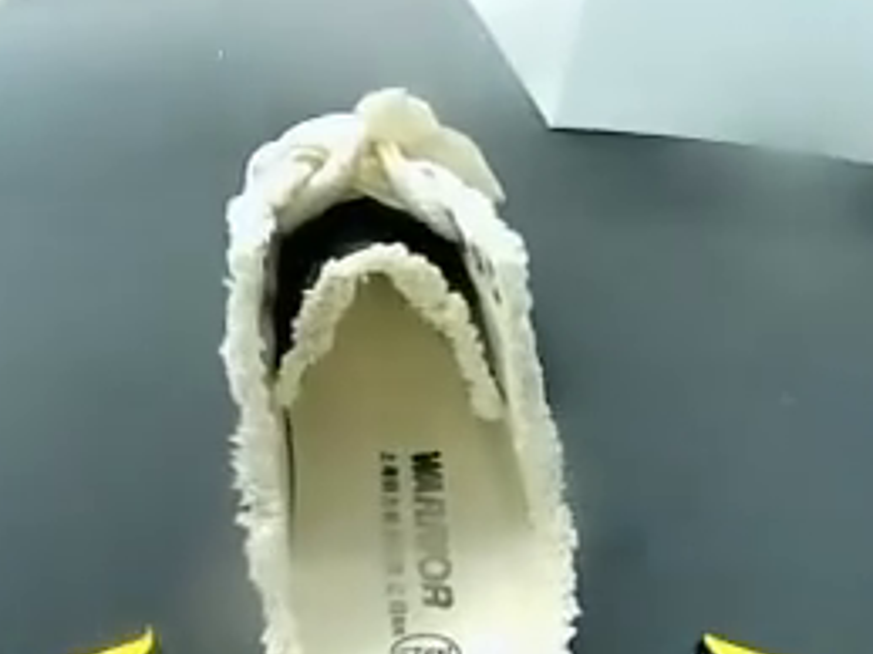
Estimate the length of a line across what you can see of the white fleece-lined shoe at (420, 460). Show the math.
Real size ≈ 7.2 cm
Edges: (239, 491), (558, 437)
Size in the image = √((558 − 239)² + (491 − 437)²) = 324 px
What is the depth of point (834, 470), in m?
0.26
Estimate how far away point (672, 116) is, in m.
0.39
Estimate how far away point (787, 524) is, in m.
0.24
